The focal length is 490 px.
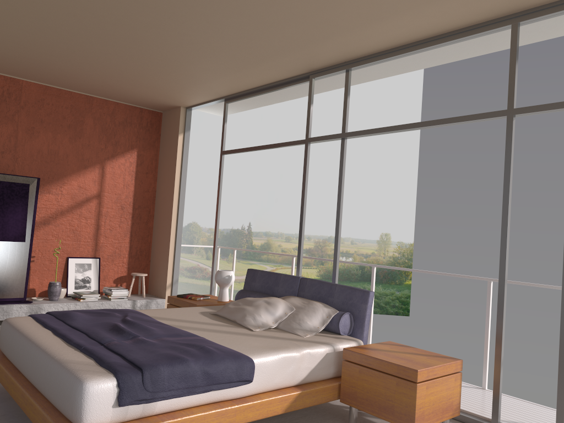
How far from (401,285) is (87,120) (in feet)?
65.7

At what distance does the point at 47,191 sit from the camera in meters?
6.67

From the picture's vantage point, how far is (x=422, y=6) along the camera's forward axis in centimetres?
372

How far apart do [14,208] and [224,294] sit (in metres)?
2.91

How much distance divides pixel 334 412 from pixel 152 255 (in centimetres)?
463

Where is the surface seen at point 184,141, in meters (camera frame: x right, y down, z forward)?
(-1.47, -1.05, 7.36)

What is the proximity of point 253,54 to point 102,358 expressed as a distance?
336cm

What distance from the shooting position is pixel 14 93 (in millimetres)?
6382

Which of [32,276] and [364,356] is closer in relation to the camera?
[364,356]

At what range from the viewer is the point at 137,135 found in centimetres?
751

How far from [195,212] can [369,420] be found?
21.1 metres

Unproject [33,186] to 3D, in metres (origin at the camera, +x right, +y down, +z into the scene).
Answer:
(-3.15, -0.32, 6.19)

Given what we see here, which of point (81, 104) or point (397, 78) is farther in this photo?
point (397, 78)

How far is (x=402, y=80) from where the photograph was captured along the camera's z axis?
81.2 feet

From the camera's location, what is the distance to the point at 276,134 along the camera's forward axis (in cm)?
2443

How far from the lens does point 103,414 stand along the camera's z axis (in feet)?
8.17

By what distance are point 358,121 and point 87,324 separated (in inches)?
878

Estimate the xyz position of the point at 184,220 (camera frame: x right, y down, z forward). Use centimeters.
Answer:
(-483, 45, 2411)

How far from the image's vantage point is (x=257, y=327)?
397 centimetres

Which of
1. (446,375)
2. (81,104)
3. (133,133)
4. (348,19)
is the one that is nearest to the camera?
(446,375)

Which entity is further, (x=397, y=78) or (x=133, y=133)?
(x=397, y=78)

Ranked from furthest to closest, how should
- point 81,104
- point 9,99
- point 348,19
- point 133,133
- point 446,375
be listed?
1. point 133,133
2. point 81,104
3. point 9,99
4. point 348,19
5. point 446,375

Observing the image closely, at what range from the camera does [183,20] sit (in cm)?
426
